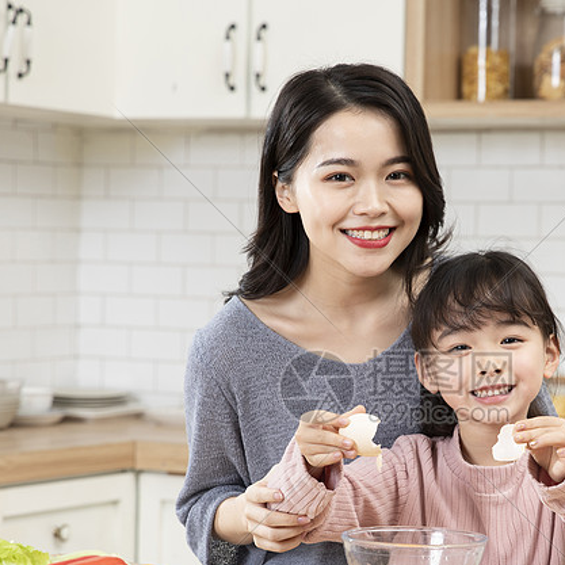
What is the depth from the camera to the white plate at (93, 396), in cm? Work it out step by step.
Edge pixels: (53, 396), (132, 396)
Real span across the line of sight ≈ 24.3 cm
Apparent span = 132 − 53 = 79 px
Focal length ≈ 1270 px
Depth = focal length × real span / apparent span = 1270 × 24.3 / 79 = 390.6 cm
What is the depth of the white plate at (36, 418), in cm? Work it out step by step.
Edge pixels: (13, 421), (65, 416)
Real span across the line of sight ≈ 15.2 cm
Apparent span = √((65 − 13)² + (421 − 416)²) = 52 px
Depth = focal length × real span / apparent span = 1270 × 15.2 / 52 = 371.2 cm
